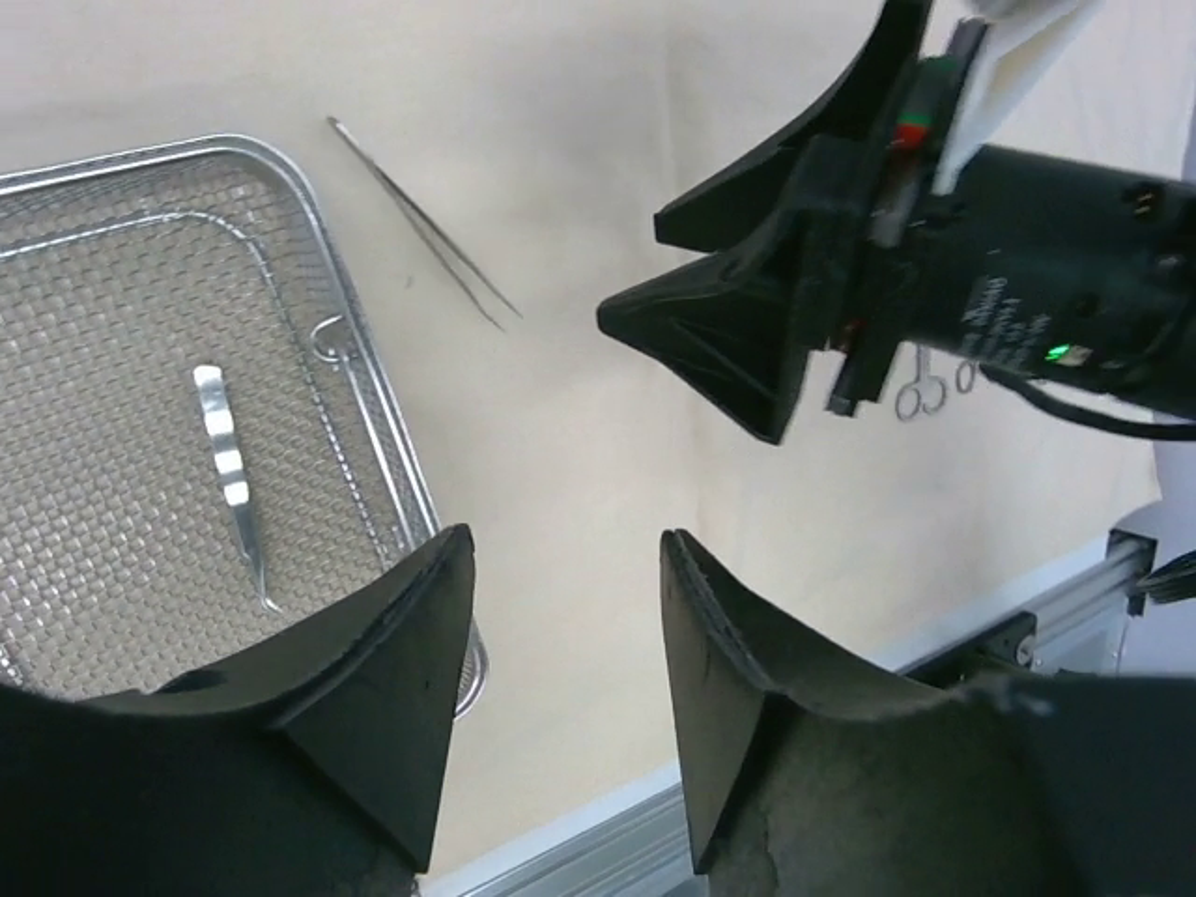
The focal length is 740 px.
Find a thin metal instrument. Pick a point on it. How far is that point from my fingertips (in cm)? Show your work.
Where the fingertips would meet: pixel (569, 541), depth: about 14.9 cm
Thin metal instrument: pixel (210, 378), depth: about 30.8 cm
Ahead = object depth - fingertip depth = 30.8 - 14.9 = 15.9 cm
Right of the fingertips: about -15.7 cm
Down from the fingertips: about -5.0 cm
Total distance = sqrt(ahead^2 + right^2 + down^2) = sqrt(15.9^2 + (-15.7)^2 + (-5.0)^2) = 22.9 cm
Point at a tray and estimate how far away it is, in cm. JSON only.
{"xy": [156, 262], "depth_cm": 28.9}
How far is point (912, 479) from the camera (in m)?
0.561
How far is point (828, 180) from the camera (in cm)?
17.0
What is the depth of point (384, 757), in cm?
8.9
